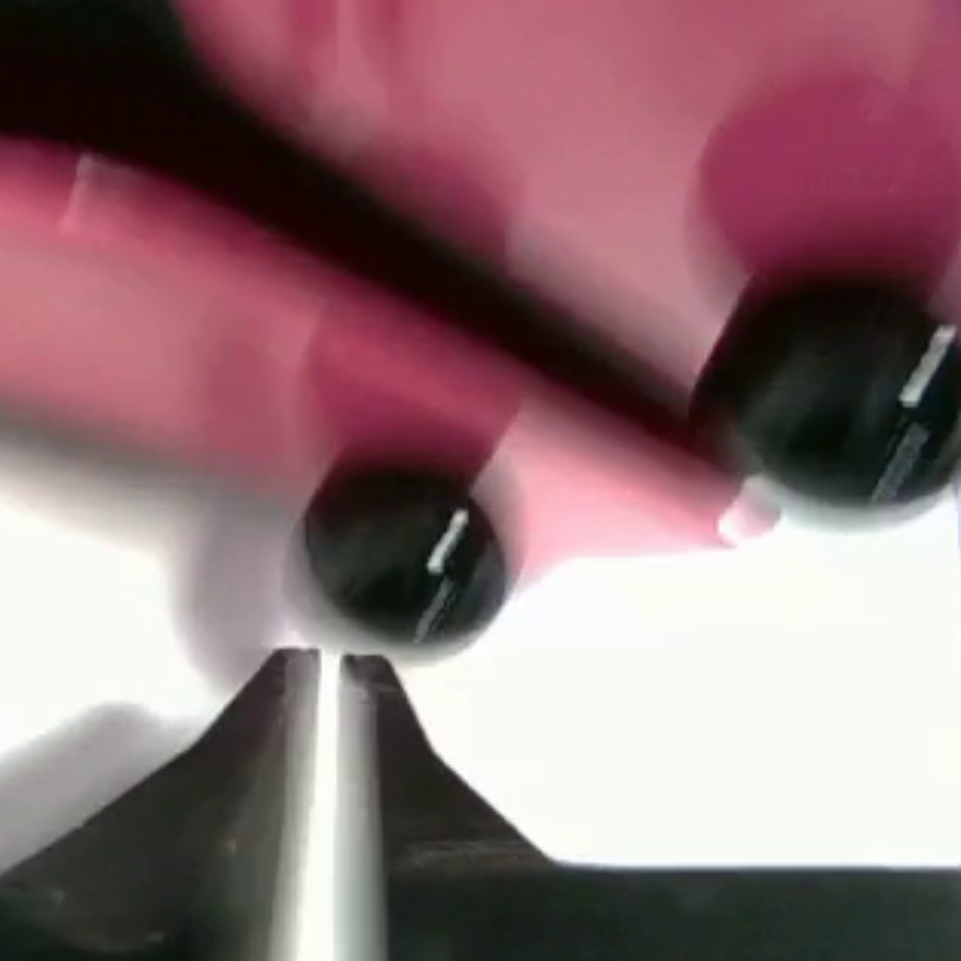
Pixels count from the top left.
Question: What's the round black knob seen at column 405, row 555's width?
Answer: About 27 millimeters

